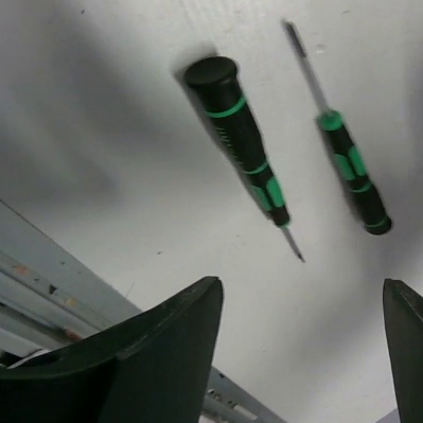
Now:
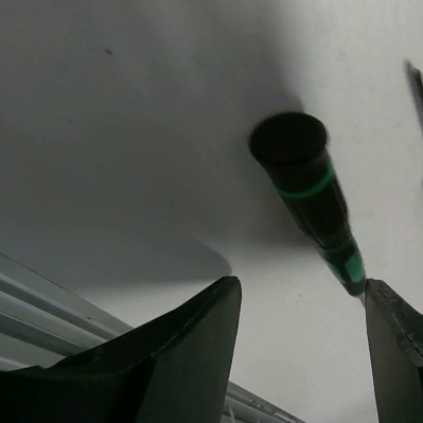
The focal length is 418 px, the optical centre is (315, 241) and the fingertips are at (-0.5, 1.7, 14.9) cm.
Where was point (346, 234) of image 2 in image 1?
[263, 157]
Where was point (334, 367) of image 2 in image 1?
[281, 324]
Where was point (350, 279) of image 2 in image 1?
[273, 204]
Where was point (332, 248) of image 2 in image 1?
[253, 170]
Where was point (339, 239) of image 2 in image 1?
[258, 160]
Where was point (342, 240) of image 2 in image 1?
[261, 162]
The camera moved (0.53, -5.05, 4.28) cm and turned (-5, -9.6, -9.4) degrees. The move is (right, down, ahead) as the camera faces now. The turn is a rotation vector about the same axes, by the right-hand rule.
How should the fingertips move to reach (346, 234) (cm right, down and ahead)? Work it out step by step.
Match in image 1: (263, 157)
Lens distortion: small
With the camera's turn undone = (263, 157) rotated by (5, 9.6, 9.4) degrees = (350, 117)
Shift in y = 117 - 234 = -117 px
Pixels from centre = 117 - 241 = -124 px
Depth = (focal length × move down - pixels from centre × move ahead) / shift = (418 × (-5.05) - (-124) × 4.28) / (-117) = (-2110.9 - (-530.72)) / (-117) = -1580.18 / (-117) = 13.5 cm
Right of the camera = (x - centre x) × depth / focal length = (346 - 315) × 13.5 / 418 = 1.0 cm
Down from the camera = (y - centre y) × depth / focal length = (234 - 241) × 13.5 / 418 = -0.2 cm
From the fingertips = (right, down, depth) - fingertips = (1.0, -0.2, 13.5) - (-0.5, 1.7, 14.9) = (1.5, -1.9, -1.4) cm
Between the fingers? no
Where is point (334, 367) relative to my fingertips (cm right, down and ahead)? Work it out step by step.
Match in image 1: (281, 324)
Lens distortion: small
With the camera's turn undone = (281, 324) rotated by (5, 9.6, 9.4) degrees = (341, 286)
Shift in y = 286 - 367 = -81 px
Pixels from centre = 286 - 241 = 45 px
Depth = (focal length × move down - pixels from centre × move ahead) / shift = (418 × (-5.05) - 45 × 4.28) / (-81) = (-2110.9 - 192.6) / (-81) = -2303.5 / (-81) = 28.4 cm
Right of the camera = (x - centre x) × depth / focal length = (334 - 315) × 28.4 / 418 = 1.3 cm
Down from the camera = (y - centre y) × depth / focal length = (367 - 241) × 28.4 / 418 = 8.6 cm
From the fingertips = (right, down, depth) - fingertips = (1.3, 8.6, 28.4) - (-0.5, 1.7, 14.9) = (1.8, 6.9, 13.5) cm
Between the fingers? no
